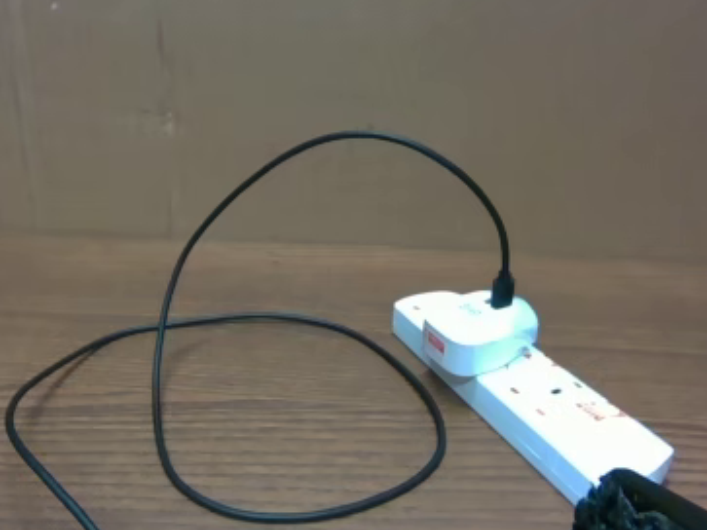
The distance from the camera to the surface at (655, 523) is 8.6 cm.
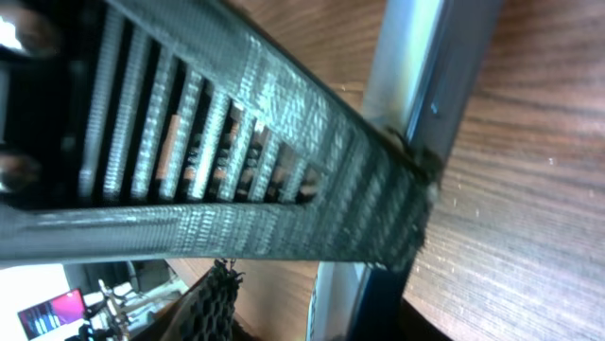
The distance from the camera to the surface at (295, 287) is 32.8 cm.
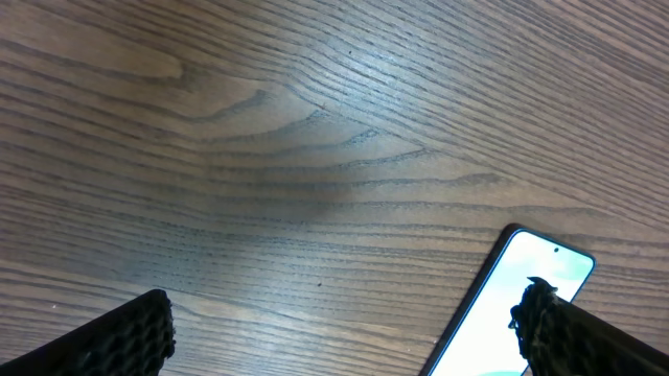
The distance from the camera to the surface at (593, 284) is 25.0 cm.
